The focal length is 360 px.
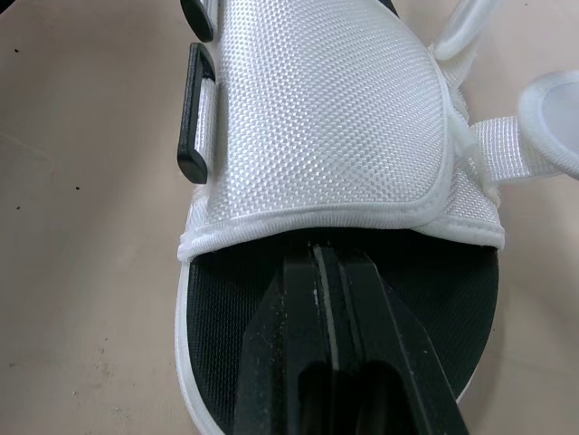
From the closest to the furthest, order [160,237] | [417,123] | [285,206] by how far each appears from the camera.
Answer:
1. [285,206]
2. [417,123]
3. [160,237]

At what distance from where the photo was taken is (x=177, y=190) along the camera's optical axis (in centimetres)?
13.9

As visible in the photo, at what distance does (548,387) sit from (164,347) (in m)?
0.132

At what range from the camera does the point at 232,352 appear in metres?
0.086

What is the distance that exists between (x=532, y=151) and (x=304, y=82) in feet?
0.236

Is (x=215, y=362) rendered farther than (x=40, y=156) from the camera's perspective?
No

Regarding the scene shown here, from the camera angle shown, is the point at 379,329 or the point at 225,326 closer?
the point at 379,329

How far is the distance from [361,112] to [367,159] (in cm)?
1.5

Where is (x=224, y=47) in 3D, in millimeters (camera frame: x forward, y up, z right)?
(103, 49, -19)

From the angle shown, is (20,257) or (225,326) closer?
(225,326)

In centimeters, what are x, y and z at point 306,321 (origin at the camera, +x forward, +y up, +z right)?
(6.1, -1.8, 0.3)

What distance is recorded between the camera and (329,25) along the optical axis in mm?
104

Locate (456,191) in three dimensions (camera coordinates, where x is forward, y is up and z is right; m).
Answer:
(0.107, 0.008, 0.051)

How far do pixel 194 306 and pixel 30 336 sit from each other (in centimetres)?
5.5

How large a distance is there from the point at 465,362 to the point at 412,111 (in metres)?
0.075

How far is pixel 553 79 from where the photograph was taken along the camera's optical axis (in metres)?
0.100

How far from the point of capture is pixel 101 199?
0.131 metres

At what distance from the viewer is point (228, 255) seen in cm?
9.4

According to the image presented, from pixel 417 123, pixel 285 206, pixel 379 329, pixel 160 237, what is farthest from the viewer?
pixel 160 237

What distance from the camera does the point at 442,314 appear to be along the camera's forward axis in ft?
0.338

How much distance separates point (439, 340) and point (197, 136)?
0.086 metres

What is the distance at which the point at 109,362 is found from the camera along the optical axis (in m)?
0.103

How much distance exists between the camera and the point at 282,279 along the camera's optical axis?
7.4 centimetres
